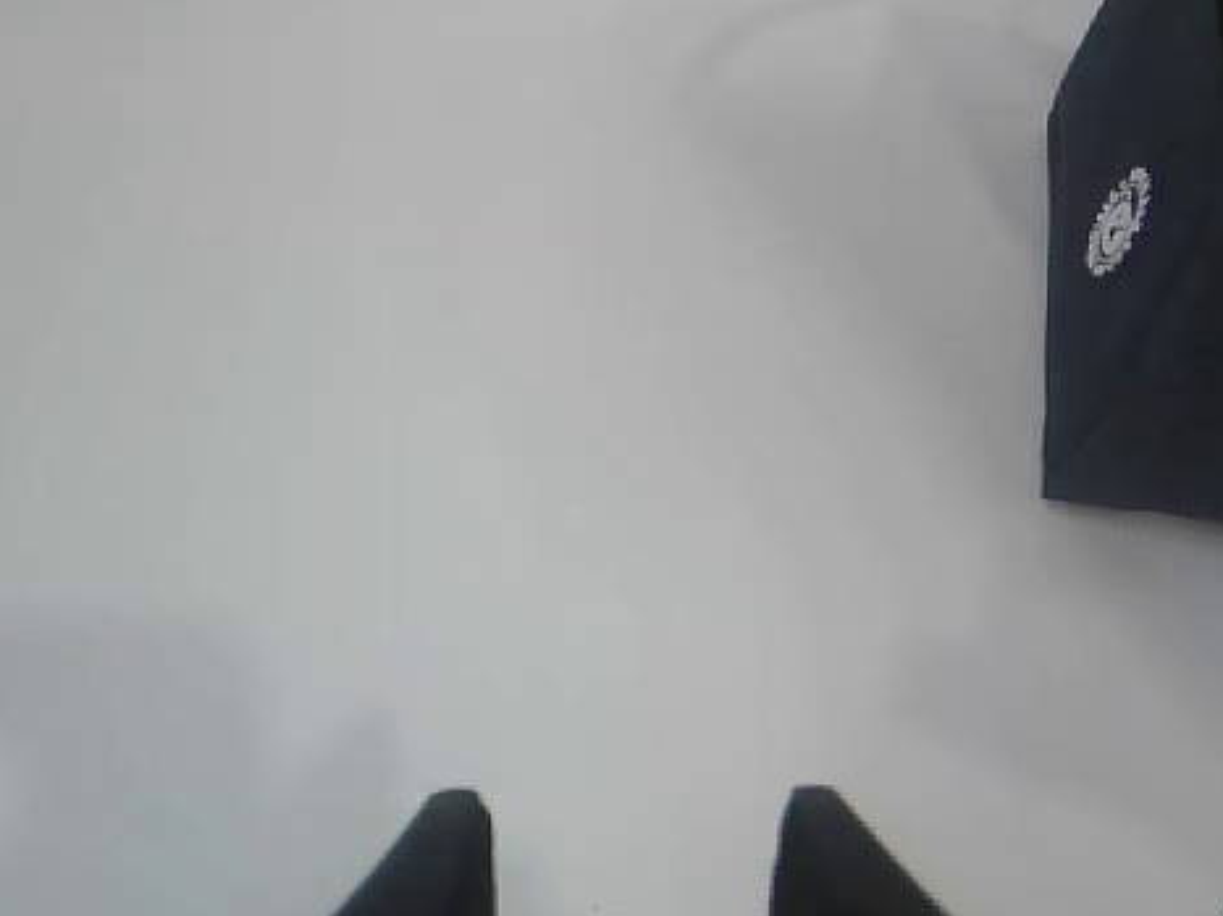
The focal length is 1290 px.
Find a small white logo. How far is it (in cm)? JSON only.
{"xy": [1116, 227], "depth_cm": 39.4}
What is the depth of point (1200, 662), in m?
0.385
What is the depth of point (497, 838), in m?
0.367
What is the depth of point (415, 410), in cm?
47.5
